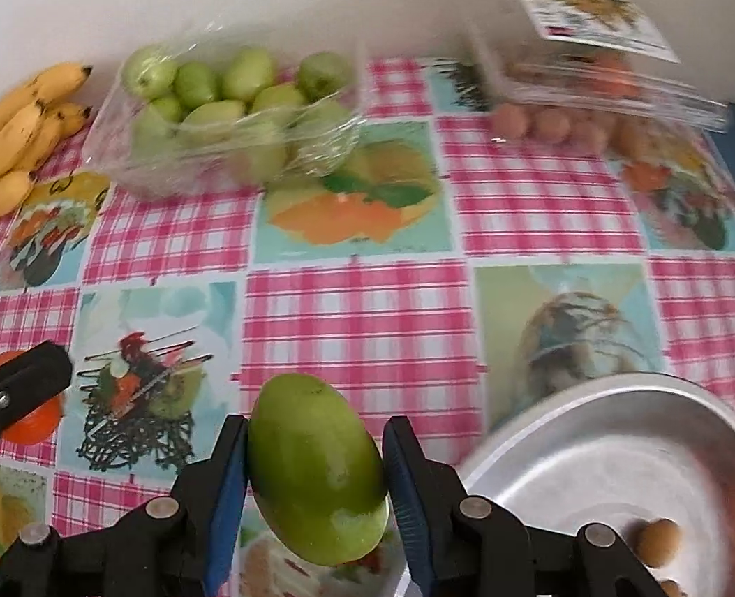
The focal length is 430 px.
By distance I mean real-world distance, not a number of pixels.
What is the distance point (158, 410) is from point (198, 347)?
44 millimetres

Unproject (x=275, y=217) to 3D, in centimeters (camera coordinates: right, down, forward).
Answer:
(-5.6, -5.0, 25.6)

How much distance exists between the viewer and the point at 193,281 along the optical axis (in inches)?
9.53

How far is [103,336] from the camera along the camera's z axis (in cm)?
23.2

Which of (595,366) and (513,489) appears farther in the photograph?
(595,366)

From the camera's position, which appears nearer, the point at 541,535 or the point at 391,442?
the point at 541,535

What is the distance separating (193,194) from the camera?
0.268 m

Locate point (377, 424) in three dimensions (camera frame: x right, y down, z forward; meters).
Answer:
(0.006, 0.062, 0.205)

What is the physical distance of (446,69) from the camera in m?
0.318

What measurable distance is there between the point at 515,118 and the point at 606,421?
20.0cm

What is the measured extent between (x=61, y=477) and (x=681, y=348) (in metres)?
0.386

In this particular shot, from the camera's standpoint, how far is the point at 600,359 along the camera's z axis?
0.691 ft

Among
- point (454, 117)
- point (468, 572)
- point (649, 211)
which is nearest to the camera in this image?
point (468, 572)

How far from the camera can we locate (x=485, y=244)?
0.241m

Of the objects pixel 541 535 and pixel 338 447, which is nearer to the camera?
pixel 541 535

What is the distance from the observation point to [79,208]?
11.19 inches

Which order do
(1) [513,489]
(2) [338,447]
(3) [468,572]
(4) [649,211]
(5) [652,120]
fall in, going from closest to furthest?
(3) [468,572], (2) [338,447], (1) [513,489], (5) [652,120], (4) [649,211]

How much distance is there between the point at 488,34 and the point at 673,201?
0.572ft

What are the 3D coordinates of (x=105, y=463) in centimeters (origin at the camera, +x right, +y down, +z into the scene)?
(-14.9, 9.5, 19.9)

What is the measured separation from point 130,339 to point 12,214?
0.225 metres

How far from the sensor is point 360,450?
10.5cm

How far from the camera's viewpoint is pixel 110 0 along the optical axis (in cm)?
24.2

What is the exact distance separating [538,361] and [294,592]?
6.71 inches
